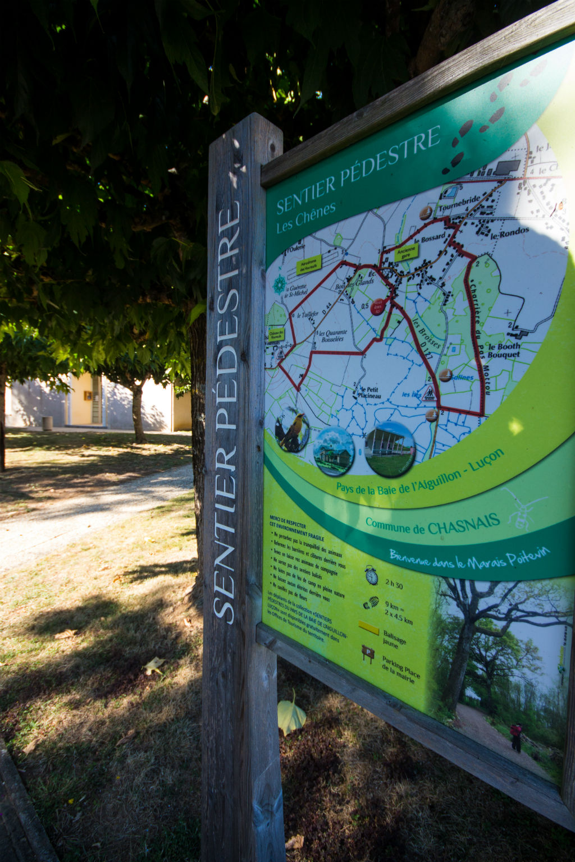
what is distance of the tree trunk near (x=199, y=439) to the camera
Answer in a sentence.
The z-distance from the camera to the tree trunk near (x=199, y=439) is 287.3 centimetres.
Find the distance between the trail map and the camera. Answer in a sentence.
From the viewpoint of this photo, the trail map is 90.6 centimetres away.
Which one is closer up, the surface at (x=364, y=167) or the surface at (x=543, y=155)? Answer in a sentence.
In this photo, of the surface at (x=364, y=167) and the surface at (x=543, y=155), the one closer to the camera is the surface at (x=543, y=155).
whats closer to the camera the surface at (x=183, y=221) or the surface at (x=326, y=428)
Answer in a sentence.
Between the surface at (x=183, y=221) and the surface at (x=326, y=428), the one that comes first in depth is the surface at (x=326, y=428).
